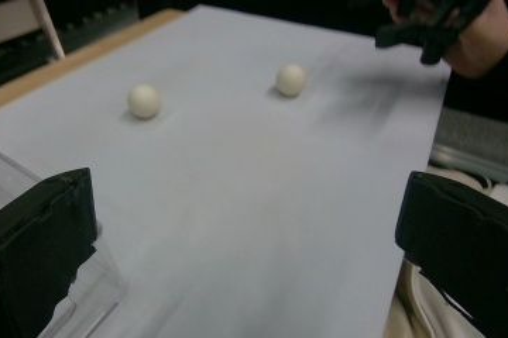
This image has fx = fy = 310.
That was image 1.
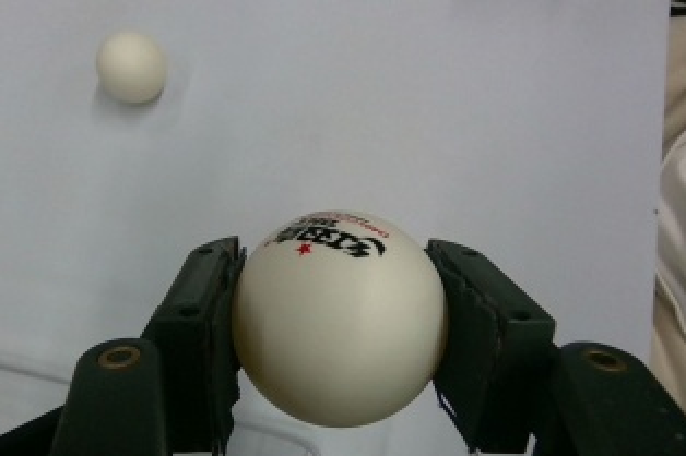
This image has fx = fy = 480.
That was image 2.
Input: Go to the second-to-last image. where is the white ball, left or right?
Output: left
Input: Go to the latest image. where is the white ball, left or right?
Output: left
